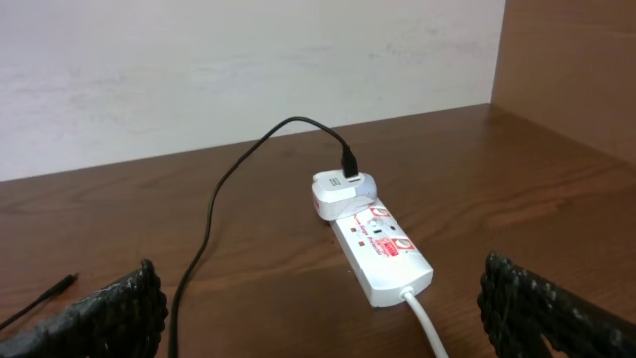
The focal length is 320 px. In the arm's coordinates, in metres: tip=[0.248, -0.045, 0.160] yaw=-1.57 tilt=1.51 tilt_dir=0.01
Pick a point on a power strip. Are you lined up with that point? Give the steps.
Power strip: pixel (383, 253)
Going straight down, the gripper lands: below the image
Offset right in the image ≈ 0.051 m
Offset up in the image ≈ 0.166 m
Image right, in the arm's axes = (cos(yaw), sin(yaw)) = (cos(-1.57), sin(-1.57)) = (0.001, -1.000)
Image up, in the arm's axes = (-sin(yaw), cos(yaw)) = (1.000, 0.001)
Move = offset right × image right + offset up × image up = 0.051 × (0.001, -1.000) + 0.166 × (1.000, 0.001) = (0.166, -0.051) m
Target = tip + move = (0.248, -0.045) + (0.166, -0.051) = (0.414, -0.096) m
Distance to move = √(0.166² + (-0.051)²) = 0.174 m
Lined up (within 0.02 m)? 0.174 ≥ 0.02, so no
